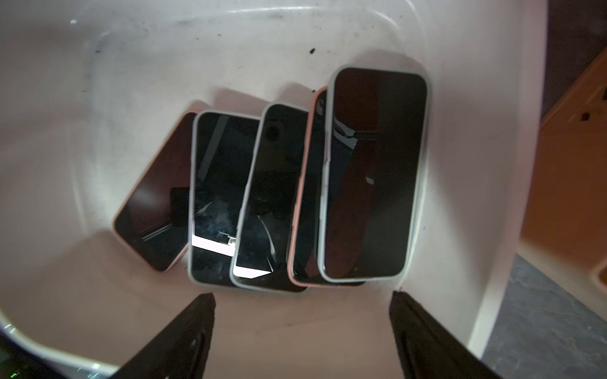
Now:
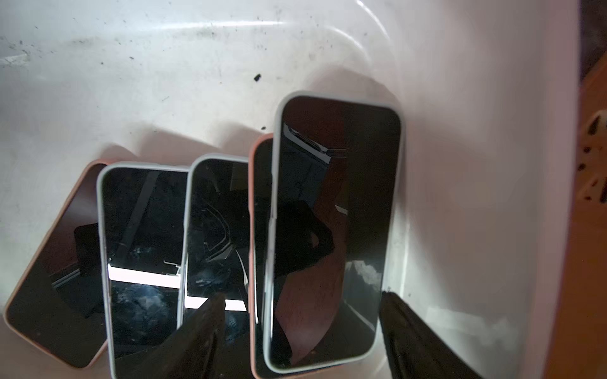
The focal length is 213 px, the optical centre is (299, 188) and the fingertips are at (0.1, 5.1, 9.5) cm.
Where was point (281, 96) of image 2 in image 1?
[330, 66]
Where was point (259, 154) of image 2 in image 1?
[317, 104]
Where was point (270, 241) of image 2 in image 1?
[324, 177]
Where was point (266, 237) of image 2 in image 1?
[321, 174]
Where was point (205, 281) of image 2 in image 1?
[263, 199]
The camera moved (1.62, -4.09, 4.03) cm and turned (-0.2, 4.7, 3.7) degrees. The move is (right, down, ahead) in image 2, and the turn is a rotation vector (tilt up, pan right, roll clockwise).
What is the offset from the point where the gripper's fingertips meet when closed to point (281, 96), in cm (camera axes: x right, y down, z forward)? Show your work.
In image 1: (330, 66)
Lens distortion: small, but non-square pixels can throw off triangulation
Depth by eye ≈ 13.7 cm
Right of the camera ≈ -1.2 cm
Down from the camera ≈ -5.5 cm
Offset = (right, down, depth) - fingertips = (-1.2, -5.5, 13.7) - (0.1, 5.1, 9.5) = (-1.3, -10.6, 4.2) cm
Between the fingers? no
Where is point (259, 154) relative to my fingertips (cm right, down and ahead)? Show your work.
In image 1: (317, 104)
Lens distortion: small, but non-square pixels can throw off triangulation
Depth by eye ≈ 12.0 cm
Right of the camera = (x - centre x) * depth / focal length = (259 - 299) * 12.0 / 213 = -2.3 cm
Down from the camera = (y - centre y) * depth / focal length = (154 - 188) * 12.0 / 213 = -1.9 cm
Offset = (right, down, depth) - fingertips = (-2.3, -1.9, 12.0) - (0.1, 5.1, 9.5) = (-2.4, -7.0, 2.5) cm
Between the fingers? no
